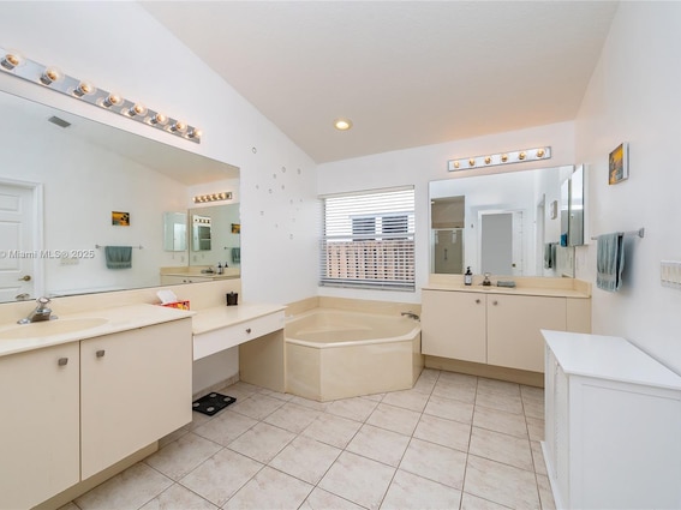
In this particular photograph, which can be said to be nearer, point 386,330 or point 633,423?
point 633,423

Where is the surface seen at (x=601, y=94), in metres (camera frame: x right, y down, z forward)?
(1.72, -1.07, 2.11)

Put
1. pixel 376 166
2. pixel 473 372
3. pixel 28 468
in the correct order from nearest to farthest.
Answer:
1. pixel 28 468
2. pixel 473 372
3. pixel 376 166

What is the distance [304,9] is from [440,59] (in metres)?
1.00

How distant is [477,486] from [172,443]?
1.79 m

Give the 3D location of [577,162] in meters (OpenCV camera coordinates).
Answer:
(2.05, -0.81, 2.76)

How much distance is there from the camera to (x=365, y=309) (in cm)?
368

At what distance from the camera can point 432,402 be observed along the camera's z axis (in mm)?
2466

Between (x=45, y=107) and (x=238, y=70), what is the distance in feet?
4.47

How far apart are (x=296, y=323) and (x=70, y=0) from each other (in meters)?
2.92

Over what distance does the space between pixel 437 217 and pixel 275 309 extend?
2.00m

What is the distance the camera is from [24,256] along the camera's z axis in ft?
4.78

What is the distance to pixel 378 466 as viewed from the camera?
1727 millimetres

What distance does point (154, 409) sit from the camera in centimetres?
153

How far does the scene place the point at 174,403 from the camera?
5.37ft

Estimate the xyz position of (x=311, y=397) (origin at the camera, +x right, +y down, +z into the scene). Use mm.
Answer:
(-247, 1181, 2491)

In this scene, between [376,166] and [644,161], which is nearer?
[644,161]

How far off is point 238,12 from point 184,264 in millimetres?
1771

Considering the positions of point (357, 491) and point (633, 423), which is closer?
point (633, 423)

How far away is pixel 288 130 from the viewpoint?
3209 mm

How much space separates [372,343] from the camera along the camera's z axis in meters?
2.60

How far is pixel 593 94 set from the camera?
2.25 metres

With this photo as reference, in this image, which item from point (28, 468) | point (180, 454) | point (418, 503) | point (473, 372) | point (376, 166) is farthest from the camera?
point (376, 166)
